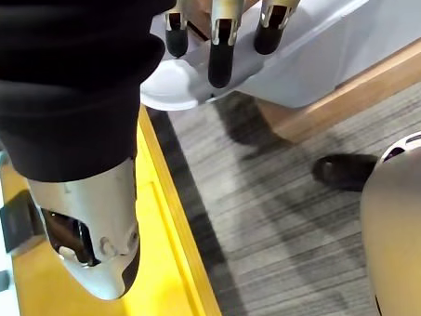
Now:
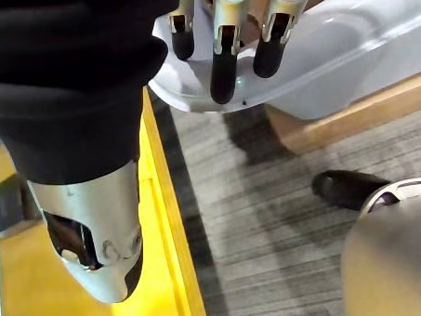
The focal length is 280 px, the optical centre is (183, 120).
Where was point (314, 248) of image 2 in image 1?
[321, 233]
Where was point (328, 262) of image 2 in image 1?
[336, 245]
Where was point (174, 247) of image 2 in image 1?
[181, 247]
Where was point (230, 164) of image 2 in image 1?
[231, 160]
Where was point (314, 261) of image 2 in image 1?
[322, 246]
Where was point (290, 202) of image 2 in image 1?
[293, 190]
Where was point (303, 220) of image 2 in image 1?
[307, 207]
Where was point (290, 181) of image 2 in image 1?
[290, 170]
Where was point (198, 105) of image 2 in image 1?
moved
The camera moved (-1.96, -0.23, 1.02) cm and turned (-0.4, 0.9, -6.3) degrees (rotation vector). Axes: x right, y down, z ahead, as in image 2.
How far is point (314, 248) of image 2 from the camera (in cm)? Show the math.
In image 1: (321, 233)
Lens distortion: small
Corrected for the turn = (321, 233) rotated by (0.4, -0.9, 6.3) degrees = (302, 244)
Disparity in x = 302 - 314 = -12 px
Pixels from centre = 302 - 183 = 119 px
Depth = (focal length * move right - pixels from centre * move ahead) / disparity = (280 * (-1.96) - 119 * 1.02) / (-12) = (-548.8 - 121.38) / (-12) = -670.18 / (-12) = 55.8 cm
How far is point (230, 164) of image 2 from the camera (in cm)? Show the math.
In image 1: (231, 160)
Lens distortion: small
Corrected for the turn = (231, 160) rotated by (0.4, -0.9, 6.3) degrees = (222, 163)
Disparity in x = 222 - 230 = -8 px, too small to triangulate
Depth by eye: about 67.1 cm
